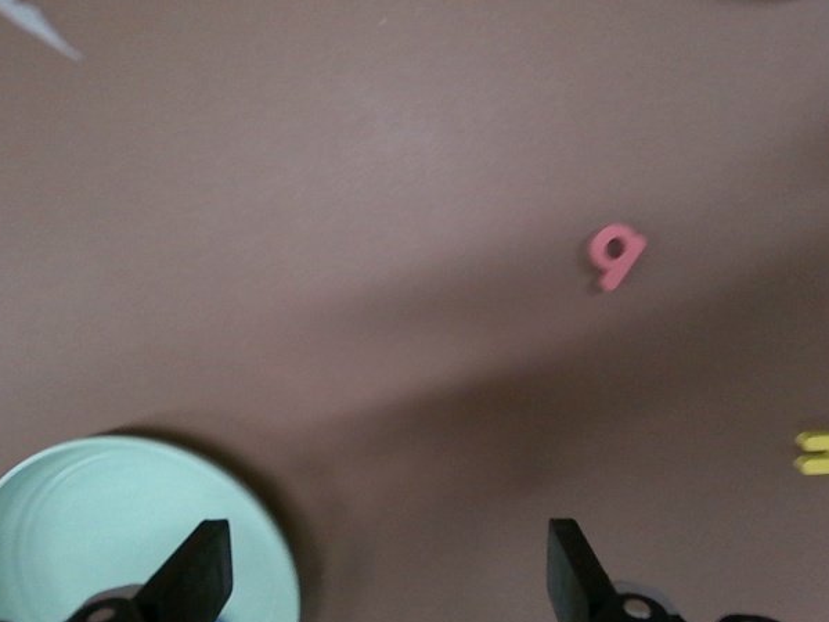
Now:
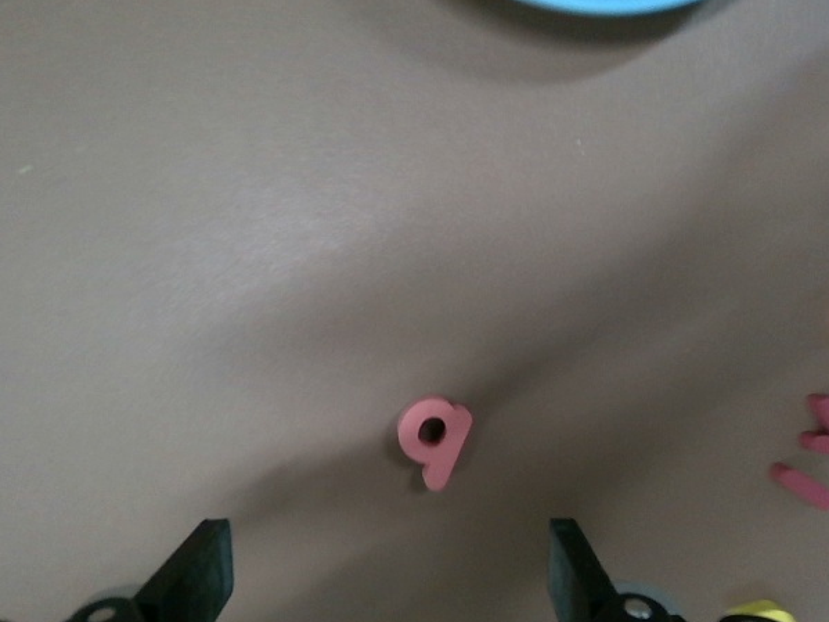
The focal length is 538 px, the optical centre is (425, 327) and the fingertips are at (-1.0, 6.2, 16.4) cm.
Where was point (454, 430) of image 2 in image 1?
[631, 249]
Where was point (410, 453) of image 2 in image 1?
[595, 261]
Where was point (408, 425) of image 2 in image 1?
[600, 239]
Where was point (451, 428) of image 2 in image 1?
[629, 248]
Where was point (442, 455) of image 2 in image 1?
[618, 266]
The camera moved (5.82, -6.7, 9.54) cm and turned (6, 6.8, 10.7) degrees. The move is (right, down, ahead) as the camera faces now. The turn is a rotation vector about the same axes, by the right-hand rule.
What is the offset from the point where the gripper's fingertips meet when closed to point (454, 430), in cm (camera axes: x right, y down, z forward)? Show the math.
In image 1: (631, 249)
Lens distortion: small
Corrected for the turn = (631, 249) rotated by (-6, -6.8, -10.7) degrees = (547, 278)
Parallax in y = 278 - 430 = -152 px
Pixels from centre = 278 - 327 = -49 px
Depth = (focal length * move down - pixels from centre * move ahead) / parallax = (538 * (-6.7) - (-49) * 9.54) / (-152) = (-3604.6 - (-467.46)) / (-152) = -3137.14 / (-152) = 20.6 cm
Right of the camera = (x - centre x) * depth / focal length = (454 - 425) * 20.6 / 538 = 1.1 cm
Down from the camera = (y - centre y) * depth / focal length = (430 - 327) * 20.6 / 538 = 3.9 cm
From the fingertips = (right, down, depth) - fingertips = (1.1, 3.9, 20.6) - (-1.0, 6.2, 16.4) = (2.1, -2.3, 4.2) cm
Between the fingers? no
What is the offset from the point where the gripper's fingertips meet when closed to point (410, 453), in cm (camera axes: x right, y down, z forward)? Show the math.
In image 1: (595, 261)
Lens distortion: small
Corrected for the turn = (595, 261) rotated by (-6, -6.8, -10.7) degrees = (517, 295)
Parallax in y = 295 - 453 = -158 px
Pixels from centre = 295 - 327 = -32 px
Depth = (focal length * move down - pixels from centre * move ahead) / parallax = (538 * (-6.7) - (-32) * 9.54) / (-158) = (-3604.6 - (-305.28)) / (-158) = -3299.32 / (-158) = 20.9 cm
Right of the camera = (x - centre x) * depth / focal length = (410 - 425) * 20.9 / 538 = -0.6 cm
Down from the camera = (y - centre y) * depth / focal length = (453 - 327) * 20.9 / 538 = 4.9 cm
From the fingertips = (right, down, depth) - fingertips = (-0.6, 4.9, 20.9) - (-1.0, 6.2, 16.4) = (0.4, -1.3, 4.5) cm
Between the fingers? no
